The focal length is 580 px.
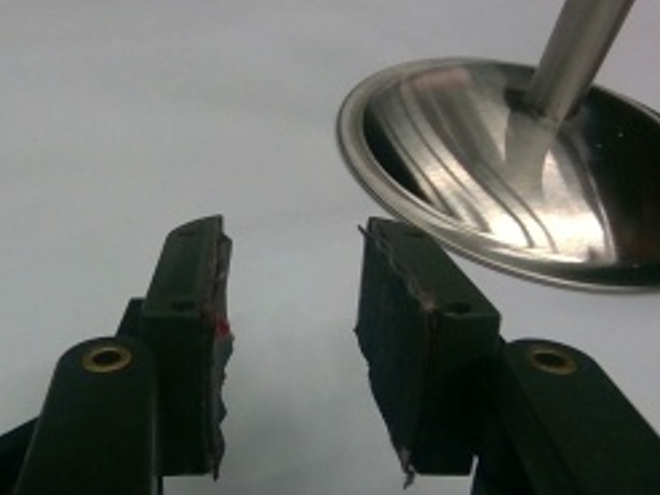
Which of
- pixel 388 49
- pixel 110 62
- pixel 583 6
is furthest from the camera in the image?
pixel 388 49

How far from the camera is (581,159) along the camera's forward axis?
22.4cm

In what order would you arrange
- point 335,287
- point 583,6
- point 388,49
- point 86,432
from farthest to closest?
point 388,49 → point 583,6 → point 335,287 → point 86,432

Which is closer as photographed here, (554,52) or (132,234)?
(132,234)

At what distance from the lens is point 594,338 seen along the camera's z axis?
0.174 m

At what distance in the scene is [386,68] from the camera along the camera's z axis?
0.279 metres

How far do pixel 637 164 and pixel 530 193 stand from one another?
4.8 cm

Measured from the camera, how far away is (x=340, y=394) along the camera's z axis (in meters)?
0.146

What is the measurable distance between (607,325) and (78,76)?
220 mm

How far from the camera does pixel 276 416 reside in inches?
5.46

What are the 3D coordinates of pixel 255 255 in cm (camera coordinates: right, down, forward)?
(-2.3, 0.2, 17.7)

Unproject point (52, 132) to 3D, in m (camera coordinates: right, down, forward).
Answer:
(-0.105, -0.044, 0.208)

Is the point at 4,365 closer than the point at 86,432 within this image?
No

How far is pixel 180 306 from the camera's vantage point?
75mm

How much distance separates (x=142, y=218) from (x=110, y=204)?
0.013 m

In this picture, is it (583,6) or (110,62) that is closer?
(583,6)

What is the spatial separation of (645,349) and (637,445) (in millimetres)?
125

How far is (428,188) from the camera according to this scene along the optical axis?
0.675 feet

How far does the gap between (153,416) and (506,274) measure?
14.6cm

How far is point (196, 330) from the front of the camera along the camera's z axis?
0.239 ft

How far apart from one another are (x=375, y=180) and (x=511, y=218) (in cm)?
4.6

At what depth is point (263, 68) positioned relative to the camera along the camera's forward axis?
10.46 inches

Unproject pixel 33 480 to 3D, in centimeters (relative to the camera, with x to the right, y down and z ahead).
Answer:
(-2.7, 2.1, 4.9)
